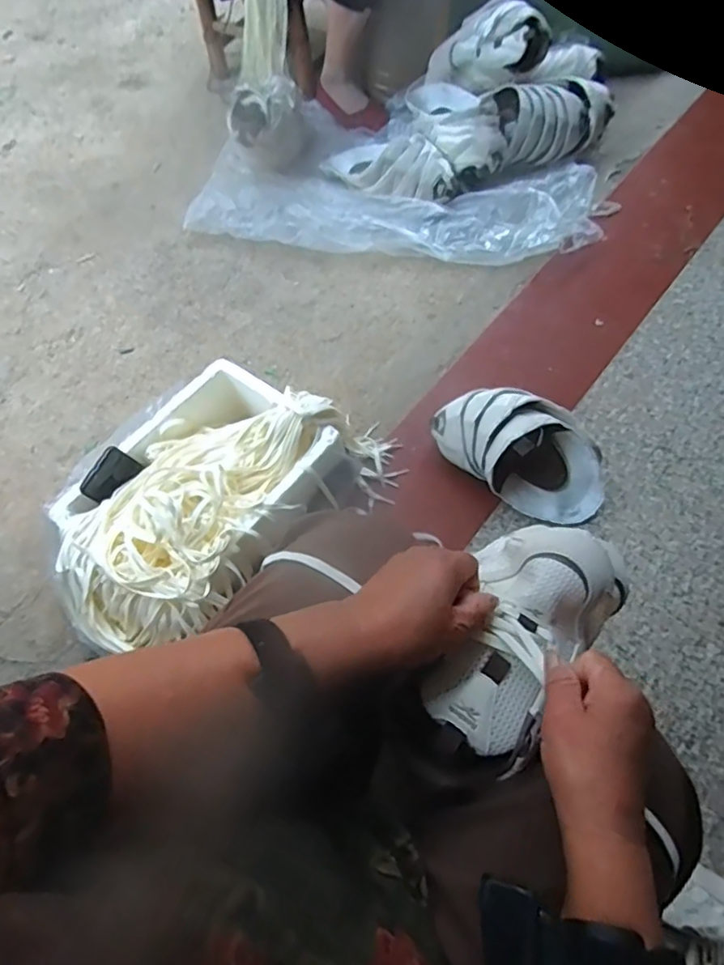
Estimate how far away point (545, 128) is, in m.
1.196
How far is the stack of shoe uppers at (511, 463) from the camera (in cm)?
90.9
